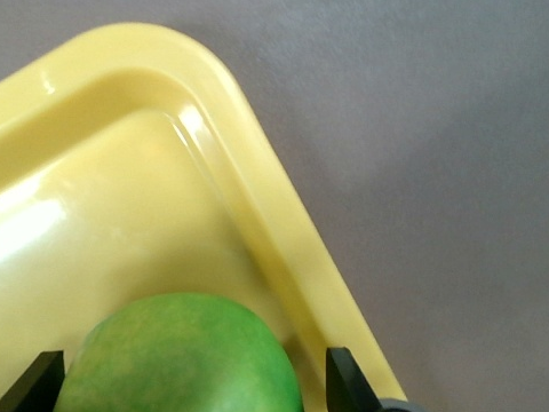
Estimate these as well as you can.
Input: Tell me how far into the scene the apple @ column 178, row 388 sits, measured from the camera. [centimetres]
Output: Around 10.8 cm.
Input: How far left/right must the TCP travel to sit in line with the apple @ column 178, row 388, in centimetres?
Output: I'd say 0.1 cm left.
